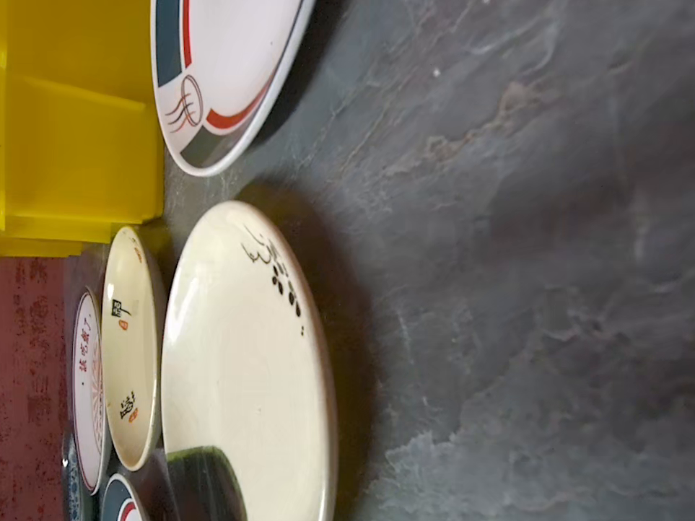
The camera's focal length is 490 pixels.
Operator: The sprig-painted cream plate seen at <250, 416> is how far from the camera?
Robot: 204 mm
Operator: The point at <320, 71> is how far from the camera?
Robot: 174 mm
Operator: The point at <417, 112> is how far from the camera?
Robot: 135 mm
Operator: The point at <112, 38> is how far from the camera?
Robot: 298 mm
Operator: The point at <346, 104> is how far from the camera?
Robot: 160 mm
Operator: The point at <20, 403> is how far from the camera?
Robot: 687 mm
